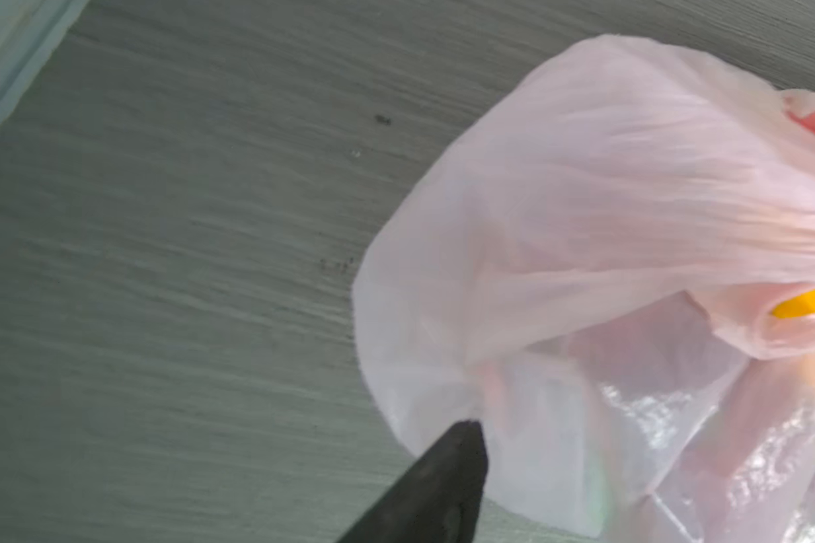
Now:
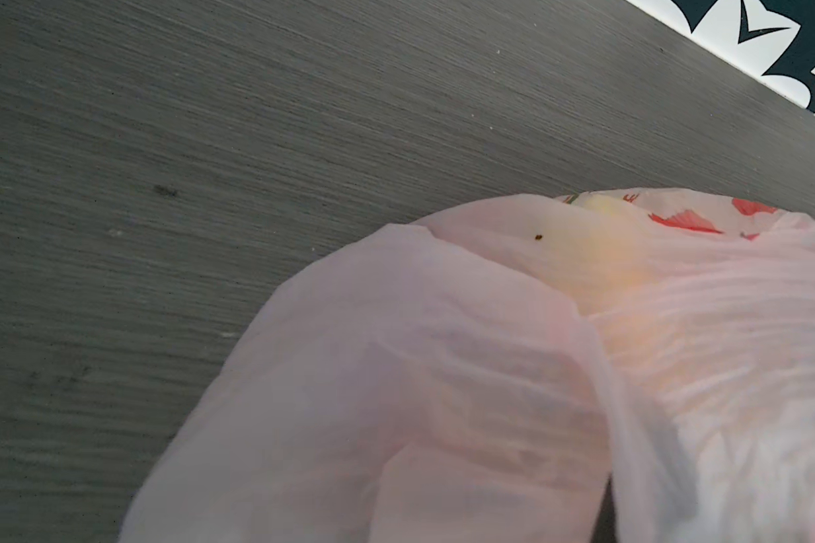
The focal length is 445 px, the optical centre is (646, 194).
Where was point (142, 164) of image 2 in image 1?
[365, 96]
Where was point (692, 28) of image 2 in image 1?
out of view
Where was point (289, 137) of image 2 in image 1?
[464, 66]
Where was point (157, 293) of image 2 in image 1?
[387, 203]
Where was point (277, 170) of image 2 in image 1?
[457, 98]
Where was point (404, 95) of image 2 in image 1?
[554, 16]
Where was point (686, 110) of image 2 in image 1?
out of view
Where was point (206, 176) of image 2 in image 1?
[408, 106]
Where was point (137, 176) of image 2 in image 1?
[364, 107]
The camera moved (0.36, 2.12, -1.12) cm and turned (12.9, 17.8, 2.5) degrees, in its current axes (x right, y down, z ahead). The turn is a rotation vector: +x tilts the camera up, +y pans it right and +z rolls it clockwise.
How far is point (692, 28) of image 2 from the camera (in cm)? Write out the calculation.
Match in image 1: out of view, so can't triangulate
Depth by eye ≈ 57.1 cm
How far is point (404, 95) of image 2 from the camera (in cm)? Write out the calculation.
Match in image 1: (554, 16)
Lens distortion: small, but non-square pixels can throw off triangulation
Depth by eye ≈ 30.6 cm
